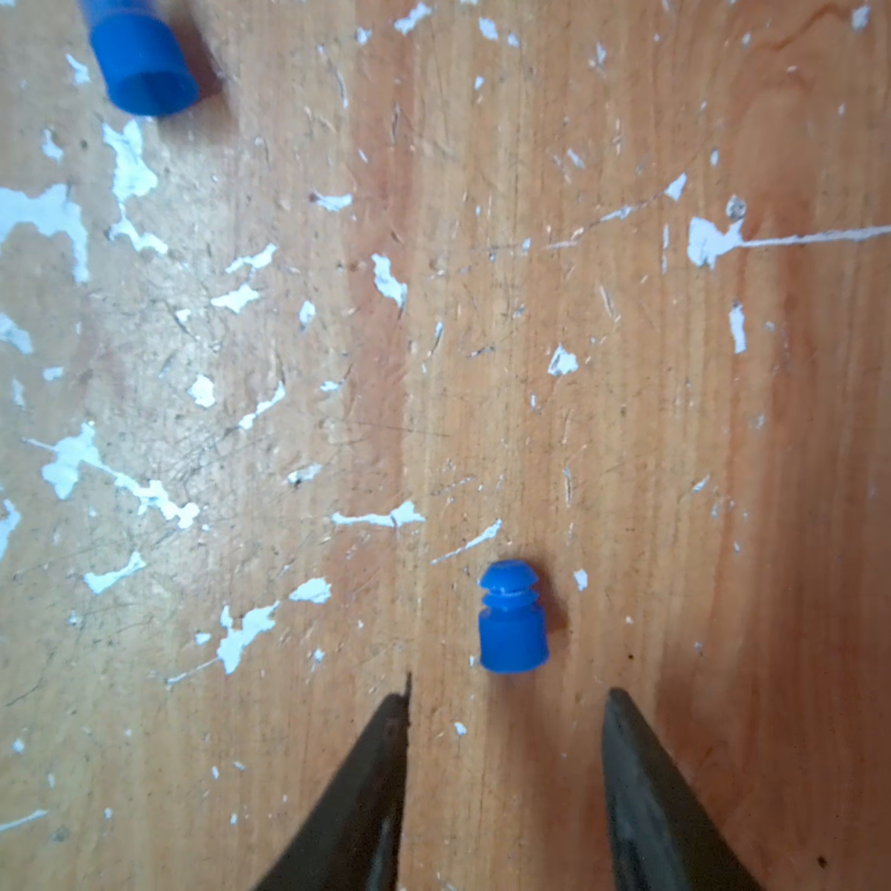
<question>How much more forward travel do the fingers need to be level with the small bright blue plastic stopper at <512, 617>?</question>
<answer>0.9 inches</answer>
